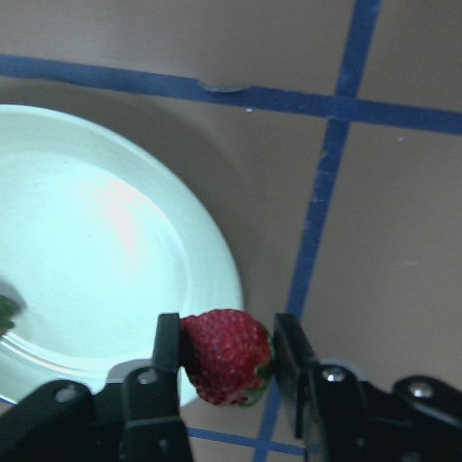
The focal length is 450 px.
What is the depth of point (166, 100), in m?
0.204
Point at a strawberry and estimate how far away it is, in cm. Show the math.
Position in the image: (225, 346)
Endpoints: (226, 309), (226, 405)
Span in the image = 405 − 309 = 96 px
Actual span ≈ 3.1 cm
Depth = focal length × actual span ÷ span in the image = 450 × 3.1 ÷ 96 = 14.5 cm
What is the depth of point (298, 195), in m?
0.219
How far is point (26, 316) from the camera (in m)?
0.273
